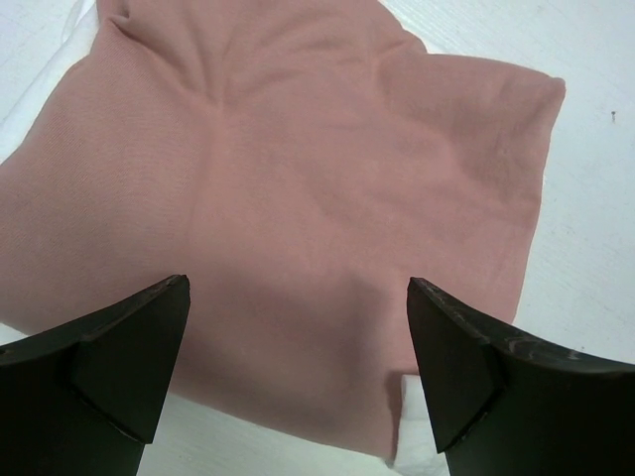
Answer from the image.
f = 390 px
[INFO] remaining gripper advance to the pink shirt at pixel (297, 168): 69mm
